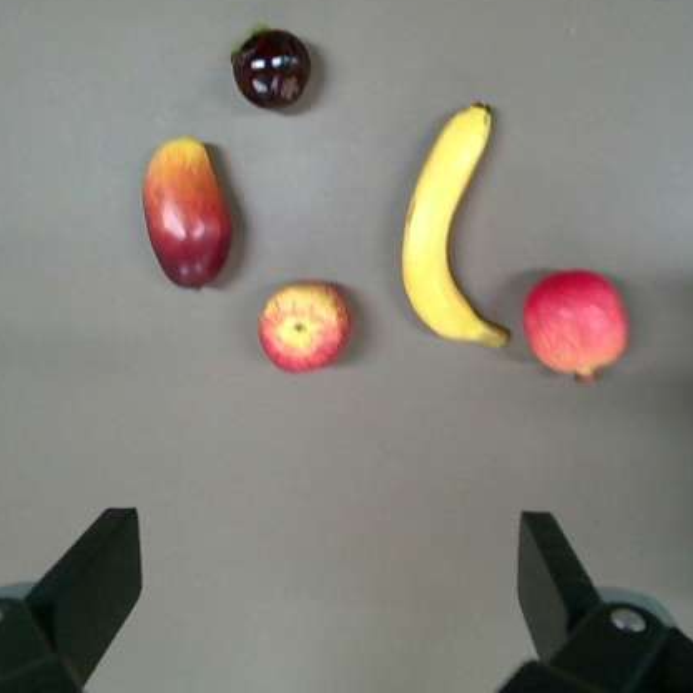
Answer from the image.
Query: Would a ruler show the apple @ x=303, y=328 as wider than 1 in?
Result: Yes
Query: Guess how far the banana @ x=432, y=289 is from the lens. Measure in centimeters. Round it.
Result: 50
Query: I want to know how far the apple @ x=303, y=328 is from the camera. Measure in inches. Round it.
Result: 20
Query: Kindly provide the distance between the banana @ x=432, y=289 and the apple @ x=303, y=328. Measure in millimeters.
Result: 104
